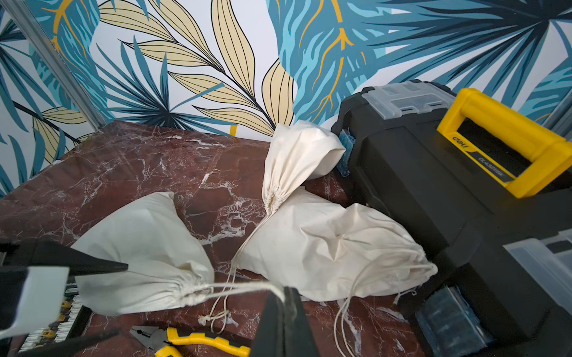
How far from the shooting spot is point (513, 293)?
17.2 cm

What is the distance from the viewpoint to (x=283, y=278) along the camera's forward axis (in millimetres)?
309

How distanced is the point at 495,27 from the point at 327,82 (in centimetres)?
28.1

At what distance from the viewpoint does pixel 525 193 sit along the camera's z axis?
8.66 inches

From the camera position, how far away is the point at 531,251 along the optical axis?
0.186m

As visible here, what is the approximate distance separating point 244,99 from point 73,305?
0.486 meters

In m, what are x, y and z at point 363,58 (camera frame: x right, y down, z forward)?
(0.155, -0.224, 0.435)

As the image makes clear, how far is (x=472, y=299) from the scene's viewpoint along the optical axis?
7.71 inches

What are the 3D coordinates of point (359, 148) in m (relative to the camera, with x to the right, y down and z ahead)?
(0.114, -0.043, 0.338)

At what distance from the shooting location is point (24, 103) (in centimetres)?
58.0

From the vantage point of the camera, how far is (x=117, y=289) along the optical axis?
0.251m

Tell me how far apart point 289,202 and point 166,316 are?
248 mm

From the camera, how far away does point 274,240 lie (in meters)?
0.323

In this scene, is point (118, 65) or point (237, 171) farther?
point (118, 65)

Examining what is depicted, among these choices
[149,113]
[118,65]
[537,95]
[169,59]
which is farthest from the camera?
[149,113]

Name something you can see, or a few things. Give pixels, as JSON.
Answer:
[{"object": "cream cotton soil bag", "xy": [144, 252]}]

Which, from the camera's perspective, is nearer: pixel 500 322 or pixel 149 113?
pixel 500 322

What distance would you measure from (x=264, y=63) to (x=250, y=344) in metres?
0.492
